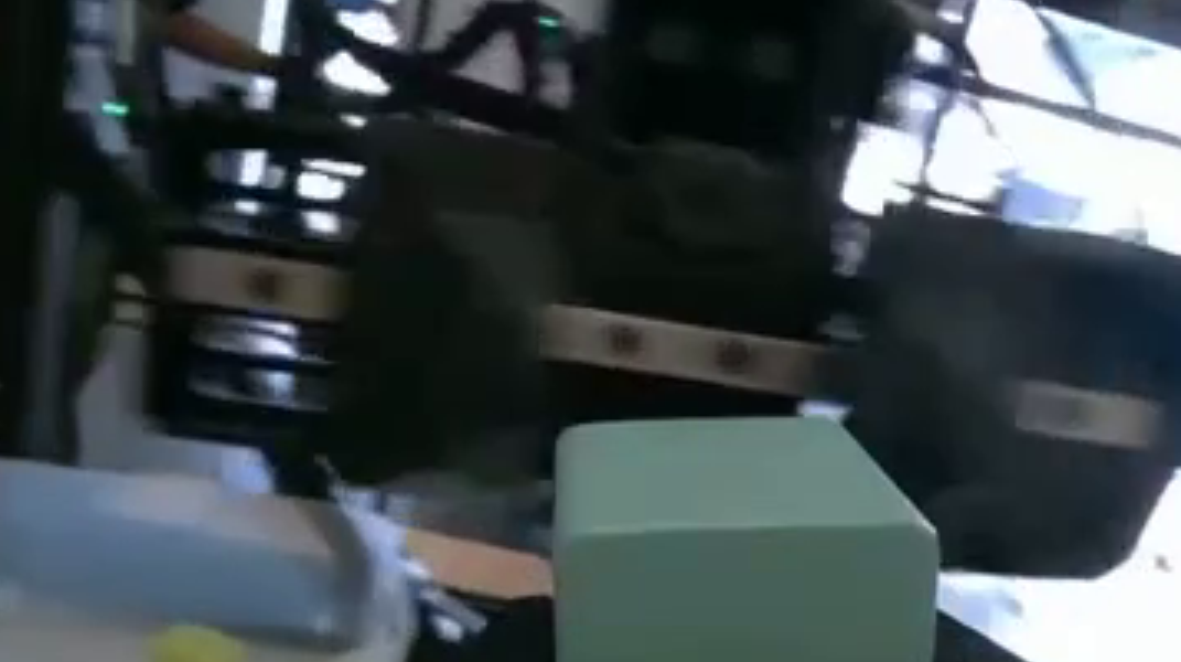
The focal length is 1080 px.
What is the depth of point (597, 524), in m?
0.09
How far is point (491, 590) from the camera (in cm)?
64.7
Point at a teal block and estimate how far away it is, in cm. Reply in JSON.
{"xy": [745, 544], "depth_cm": 8.5}
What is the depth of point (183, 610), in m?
0.52
